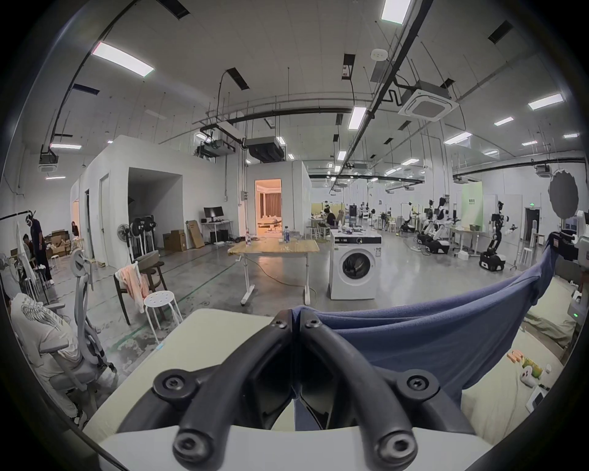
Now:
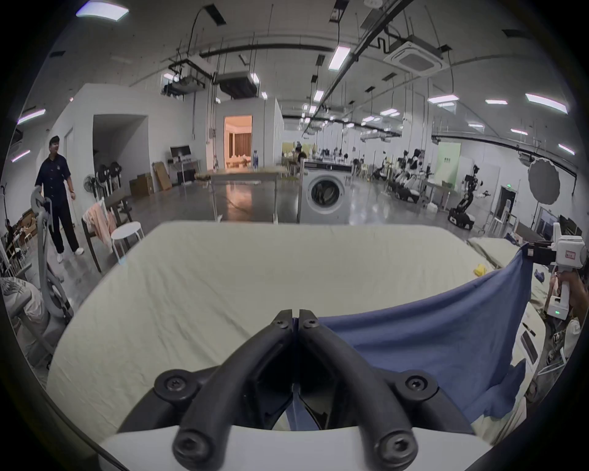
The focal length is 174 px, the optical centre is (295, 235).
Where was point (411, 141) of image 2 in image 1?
[434, 188]
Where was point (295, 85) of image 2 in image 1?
[318, 145]
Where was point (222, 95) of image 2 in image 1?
[252, 158]
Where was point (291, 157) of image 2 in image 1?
[320, 219]
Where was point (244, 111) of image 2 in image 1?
[273, 174]
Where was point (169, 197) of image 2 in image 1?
[201, 256]
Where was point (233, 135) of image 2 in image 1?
[263, 195]
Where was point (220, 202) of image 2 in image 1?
[252, 270]
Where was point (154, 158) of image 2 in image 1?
[187, 216]
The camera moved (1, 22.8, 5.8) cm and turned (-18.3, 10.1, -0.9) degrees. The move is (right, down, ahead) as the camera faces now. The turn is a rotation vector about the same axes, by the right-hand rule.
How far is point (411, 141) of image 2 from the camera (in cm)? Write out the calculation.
In image 1: (434, 188)
Lens distortion: too large to triangulate
Depth by eye ≈ 516.8 cm
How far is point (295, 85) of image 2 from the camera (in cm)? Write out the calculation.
In image 1: (318, 145)
Lens distortion: too large to triangulate
Depth by eye ≈ 627.9 cm
